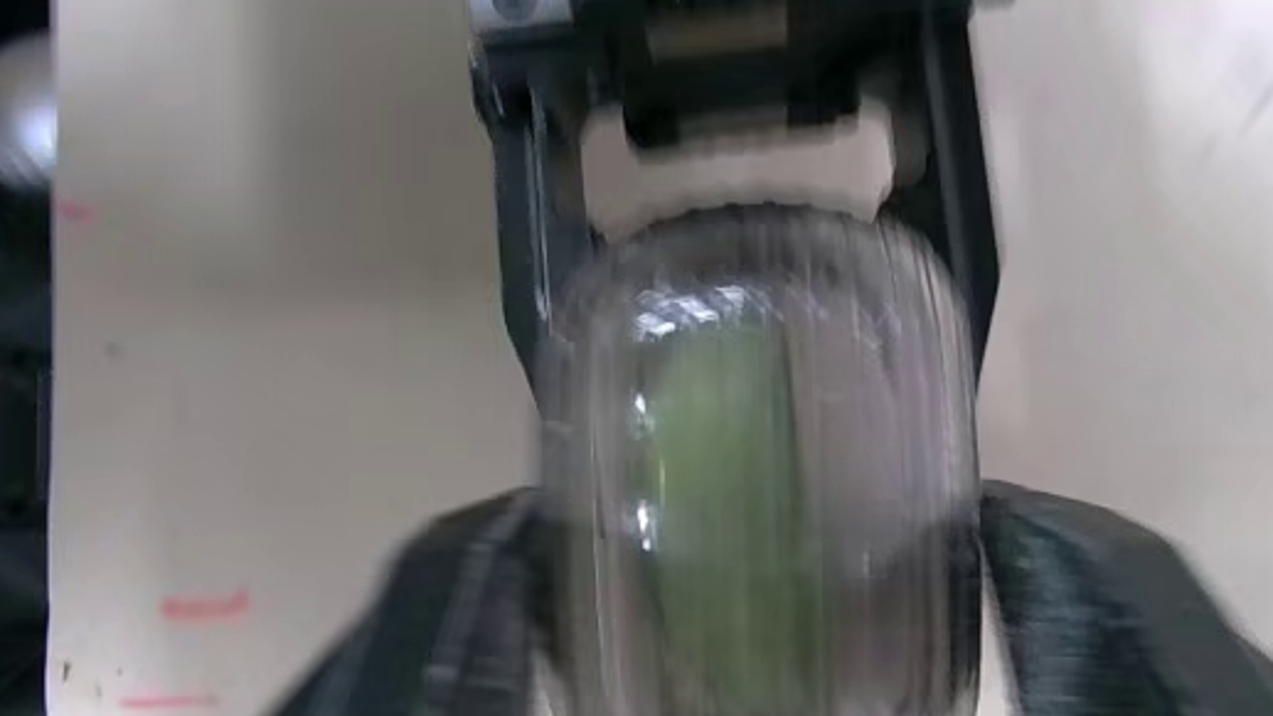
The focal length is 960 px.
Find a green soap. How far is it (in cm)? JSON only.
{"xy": [739, 589], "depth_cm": 9.1}
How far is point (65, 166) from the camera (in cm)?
21.9
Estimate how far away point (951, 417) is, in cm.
9.4
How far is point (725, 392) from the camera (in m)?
0.09
